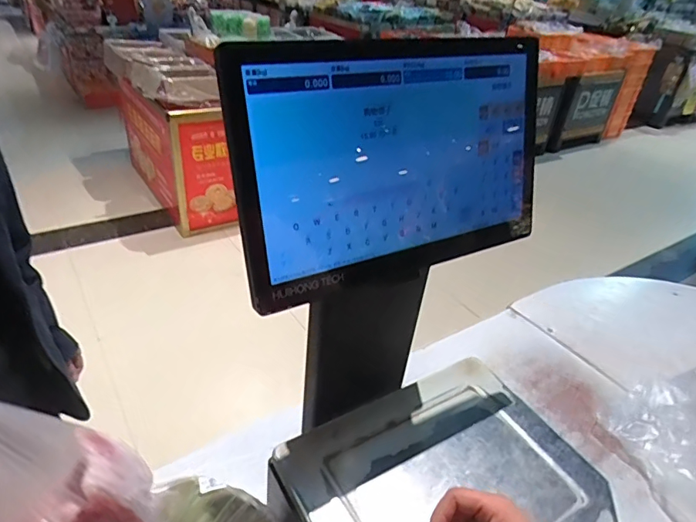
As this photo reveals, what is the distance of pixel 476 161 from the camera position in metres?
0.558

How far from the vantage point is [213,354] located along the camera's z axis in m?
2.022

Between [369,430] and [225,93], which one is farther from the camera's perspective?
[369,430]

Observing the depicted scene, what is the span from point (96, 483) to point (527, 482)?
475mm

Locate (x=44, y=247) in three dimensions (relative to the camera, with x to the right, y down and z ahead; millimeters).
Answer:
(-1500, -67, 2381)

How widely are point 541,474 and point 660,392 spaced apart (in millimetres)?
373

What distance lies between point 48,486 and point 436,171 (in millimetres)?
439

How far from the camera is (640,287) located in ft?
3.757

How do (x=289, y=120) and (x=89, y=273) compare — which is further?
(x=89, y=273)

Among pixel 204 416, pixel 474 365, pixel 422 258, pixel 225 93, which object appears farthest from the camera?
pixel 204 416

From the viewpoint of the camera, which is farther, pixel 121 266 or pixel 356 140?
pixel 121 266

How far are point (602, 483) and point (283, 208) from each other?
500 mm

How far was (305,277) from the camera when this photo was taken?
466mm

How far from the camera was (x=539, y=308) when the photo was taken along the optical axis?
1.086 m

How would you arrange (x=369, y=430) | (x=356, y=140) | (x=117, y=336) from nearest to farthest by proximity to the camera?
1. (x=356, y=140)
2. (x=369, y=430)
3. (x=117, y=336)

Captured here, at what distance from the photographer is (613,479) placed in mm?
768

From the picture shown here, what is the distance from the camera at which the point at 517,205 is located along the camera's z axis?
23.53 inches

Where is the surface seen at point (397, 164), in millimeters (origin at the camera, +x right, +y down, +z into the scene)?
(52, -100, 501)

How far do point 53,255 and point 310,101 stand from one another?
2244 millimetres

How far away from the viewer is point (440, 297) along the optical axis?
87.91 inches

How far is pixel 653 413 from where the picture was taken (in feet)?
2.601

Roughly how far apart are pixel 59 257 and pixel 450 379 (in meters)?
2.154

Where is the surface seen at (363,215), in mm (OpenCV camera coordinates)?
(15, -47, 490)
